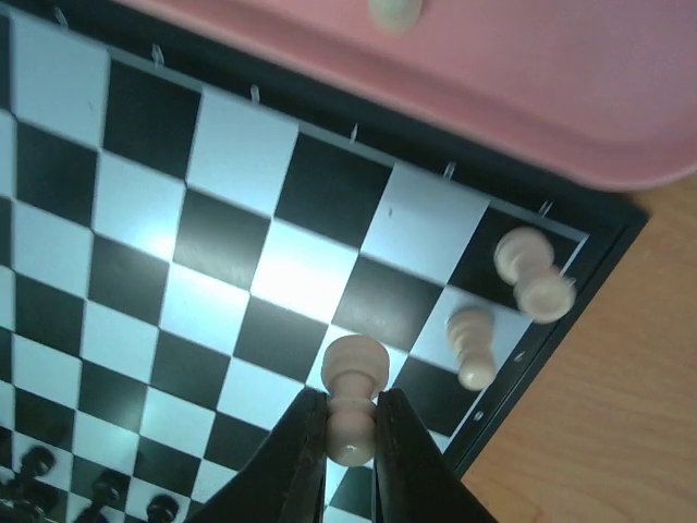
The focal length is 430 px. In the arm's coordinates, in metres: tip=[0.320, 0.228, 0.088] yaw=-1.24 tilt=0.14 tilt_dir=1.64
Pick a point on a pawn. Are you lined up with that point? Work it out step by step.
Pawn: pixel (356, 362)
Where the gripper would land: (353, 412)
Offset right in the picture ≈ -0.001 m
Offset up in the picture ≈ 0.004 m
Picture right, in the arm's axes = (cos(yaw), sin(yaw)) = (cos(-1.24), sin(-1.24)) = (0.325, -0.946)
Picture up, in the arm's axes = (-sin(yaw), cos(yaw)) = (0.946, 0.325)
Move = offset right * picture right + offset up * picture up = -0.001 * (0.325, -0.946) + 0.004 * (0.946, 0.325) = (0.003, 0.002) m
Target = tip + move = (0.320, 0.228) + (0.003, 0.002) = (0.323, 0.230) m
Length of the move = sqrt(0.003^2 + 0.002^2) = 0.004 m
Lined up (within 0.02 m)? 0.004 < 0.02, so yes
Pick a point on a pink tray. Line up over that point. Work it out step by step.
Pink tray: pixel (579, 87)
Where the gripper would land: (353, 412)
Offset right in the picture ≈ 0.058 m
Offset up in the picture ≈ 0.066 m
Picture right, in the arm's axes = (cos(yaw), sin(yaw)) = (cos(-1.24), sin(-1.24)) = (0.325, -0.946)
Picture up, in the arm's axes = (-sin(yaw), cos(yaw)) = (0.946, 0.325)
Move = offset right * picture right + offset up * picture up = 0.058 * (0.325, -0.946) + 0.066 * (0.946, 0.325) = (0.081, -0.033) m
Target = tip + move = (0.320, 0.228) + (0.081, -0.033) = (0.401, 0.195) m
Length of the move = sqrt(0.081^2 + (-0.033)^2) = 0.087 m
Lined up before the move (within 0.02 m)? 0.087 >= 0.02, so no
